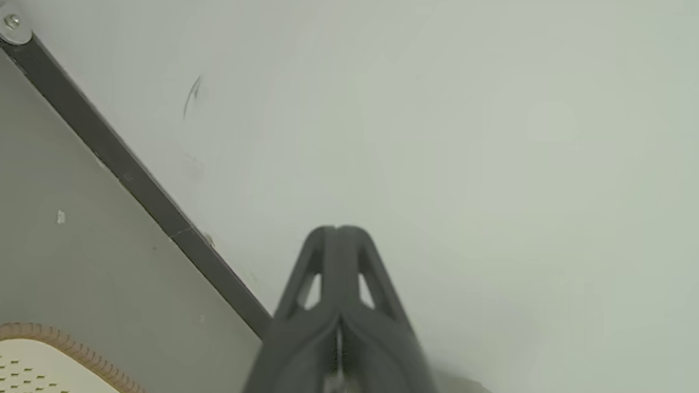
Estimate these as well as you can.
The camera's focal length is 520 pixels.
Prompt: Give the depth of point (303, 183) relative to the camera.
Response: 26.1 inches.

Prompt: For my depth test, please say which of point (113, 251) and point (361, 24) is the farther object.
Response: Point (113, 251).

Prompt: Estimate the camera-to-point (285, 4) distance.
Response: 20.9 inches.

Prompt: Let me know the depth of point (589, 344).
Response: 30.3 inches.

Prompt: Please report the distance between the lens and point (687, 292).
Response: 27.2 inches.

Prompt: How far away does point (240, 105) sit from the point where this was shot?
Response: 24.0 inches.

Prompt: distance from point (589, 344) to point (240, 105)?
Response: 23.6 inches.

